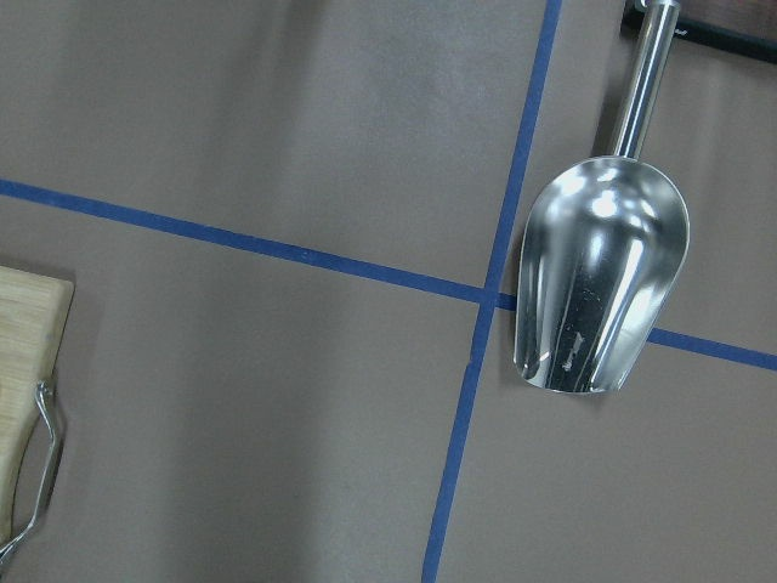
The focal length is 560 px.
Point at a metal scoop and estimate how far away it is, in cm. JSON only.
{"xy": [605, 239], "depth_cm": 33.1}
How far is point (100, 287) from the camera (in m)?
0.356
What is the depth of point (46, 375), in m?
0.344
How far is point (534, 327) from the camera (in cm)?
34.6
